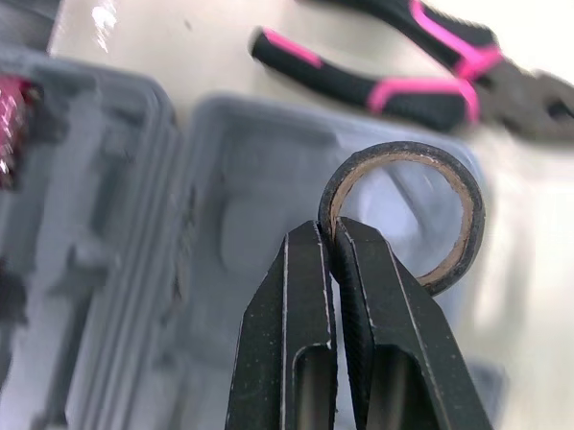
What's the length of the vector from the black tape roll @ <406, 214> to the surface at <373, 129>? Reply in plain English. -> distance from the black tape roll @ <406, 214> to the surface at <373, 129> is roughly 0.035 meters
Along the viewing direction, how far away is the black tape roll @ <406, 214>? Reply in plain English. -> From the viewpoint of this photo, the black tape roll @ <406, 214> is 0.144 meters away.
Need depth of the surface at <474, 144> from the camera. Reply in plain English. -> The surface at <474, 144> is at a depth of 0.152 meters.
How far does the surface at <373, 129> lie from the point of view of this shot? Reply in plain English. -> Seen from the camera, the surface at <373, 129> lies at a depth of 0.141 meters.
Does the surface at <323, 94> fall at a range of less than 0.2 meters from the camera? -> yes
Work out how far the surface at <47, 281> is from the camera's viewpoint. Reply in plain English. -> The estimated depth of the surface at <47, 281> from the camera is 0.154 meters.
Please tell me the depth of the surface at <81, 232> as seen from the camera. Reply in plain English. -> The picture puts the surface at <81, 232> at a depth of 0.154 meters.
